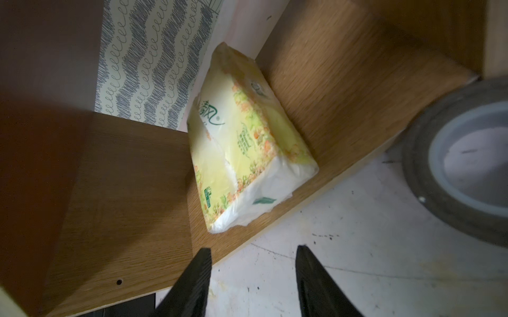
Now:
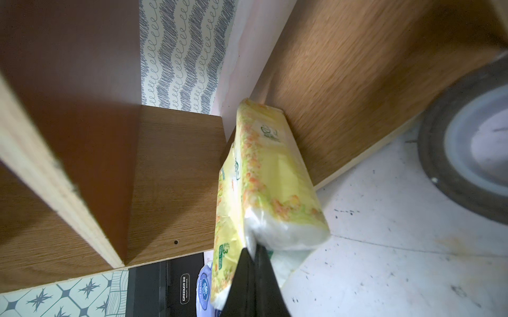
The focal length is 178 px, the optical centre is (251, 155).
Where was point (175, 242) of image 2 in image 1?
[118, 283]
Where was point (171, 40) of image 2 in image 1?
[139, 49]
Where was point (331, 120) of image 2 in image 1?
[310, 137]
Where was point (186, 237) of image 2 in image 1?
[133, 274]
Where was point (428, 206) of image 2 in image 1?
[409, 228]
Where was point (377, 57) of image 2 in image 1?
[355, 78]
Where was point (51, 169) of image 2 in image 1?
out of view
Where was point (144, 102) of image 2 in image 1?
[97, 110]
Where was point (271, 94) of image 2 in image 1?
hidden
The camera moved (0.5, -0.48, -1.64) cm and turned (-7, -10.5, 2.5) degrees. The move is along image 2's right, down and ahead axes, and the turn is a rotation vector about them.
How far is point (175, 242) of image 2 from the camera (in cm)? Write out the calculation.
In image 1: (118, 283)
Lens distortion: small, but non-square pixels can throw off triangulation
Depth by eye: about 24.7 cm
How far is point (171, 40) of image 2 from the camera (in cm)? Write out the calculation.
In image 1: (139, 49)
Lens distortion: small, but non-square pixels can throw off triangulation
Depth by eye: about 39.9 cm
